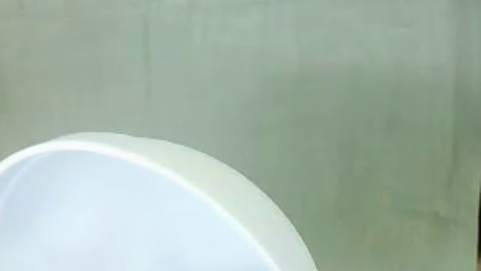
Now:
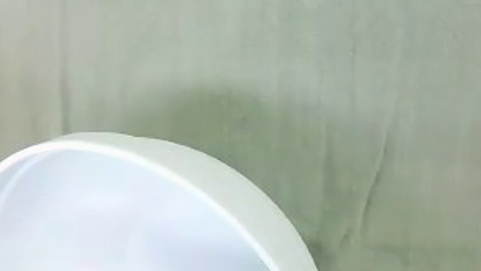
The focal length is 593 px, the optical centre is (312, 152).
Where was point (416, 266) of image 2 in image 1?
[365, 7]
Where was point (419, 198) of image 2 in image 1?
out of view
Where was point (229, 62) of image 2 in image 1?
out of view
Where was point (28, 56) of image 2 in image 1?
out of view
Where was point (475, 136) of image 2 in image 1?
out of view
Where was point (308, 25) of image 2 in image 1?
out of view
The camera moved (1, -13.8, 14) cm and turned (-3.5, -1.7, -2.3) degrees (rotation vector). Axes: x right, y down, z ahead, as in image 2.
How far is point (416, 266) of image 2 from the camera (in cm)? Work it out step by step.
Match in image 1: (365, 7)
Lens distortion: small
With the camera's turn undone = (365, 7) rotated by (3.5, 1.7, 2.3) degrees = (390, -30)
Parallax in y = -30 − 266 = -296 px
Pixels from centre = -30 − 152 = -182 px
Depth = (focal length × move down − pixels from centre × move ahead) ÷ parallax = (593 × (-13.8) − (-182) × 14) ÷ (-296) = (-8183.4 − (-2548)) ÷ (-296) = -5635.4 ÷ (-296) = 19.0 cm
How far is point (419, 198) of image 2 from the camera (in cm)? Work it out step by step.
Match in image 1: out of view, so can't triangulate
Depth by eye ≈ 18.1 cm
